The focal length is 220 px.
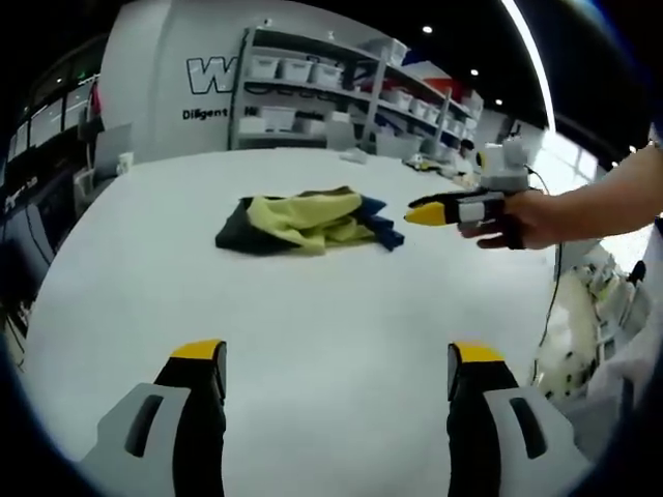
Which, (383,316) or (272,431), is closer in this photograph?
(272,431)

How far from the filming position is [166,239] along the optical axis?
29.1 centimetres

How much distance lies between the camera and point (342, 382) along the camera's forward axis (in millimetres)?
179

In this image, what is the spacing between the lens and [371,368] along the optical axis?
0.196 metres

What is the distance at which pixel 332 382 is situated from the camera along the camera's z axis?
0.583ft

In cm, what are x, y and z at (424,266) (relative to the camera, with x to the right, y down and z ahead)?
(15.5, 3.2, 36.4)

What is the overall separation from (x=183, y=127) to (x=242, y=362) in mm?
2633

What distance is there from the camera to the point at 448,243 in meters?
0.454

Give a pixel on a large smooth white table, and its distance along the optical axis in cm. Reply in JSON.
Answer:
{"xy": [311, 311], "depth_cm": 24.6}

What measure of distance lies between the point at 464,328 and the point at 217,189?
23.13 inches

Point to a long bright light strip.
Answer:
(537, 62)

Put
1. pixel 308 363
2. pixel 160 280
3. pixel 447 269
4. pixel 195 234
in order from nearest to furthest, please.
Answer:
pixel 308 363 → pixel 160 280 → pixel 195 234 → pixel 447 269

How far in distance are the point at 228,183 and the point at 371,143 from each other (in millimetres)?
2326

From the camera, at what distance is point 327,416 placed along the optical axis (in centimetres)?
14.8

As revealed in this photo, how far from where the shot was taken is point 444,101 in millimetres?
2679

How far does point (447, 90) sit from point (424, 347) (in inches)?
156.72

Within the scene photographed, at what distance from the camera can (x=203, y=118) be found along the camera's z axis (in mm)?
1804

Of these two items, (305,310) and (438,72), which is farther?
(438,72)

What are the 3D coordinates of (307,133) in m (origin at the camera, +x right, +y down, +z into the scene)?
(-0.313, -1.254, 2.156)
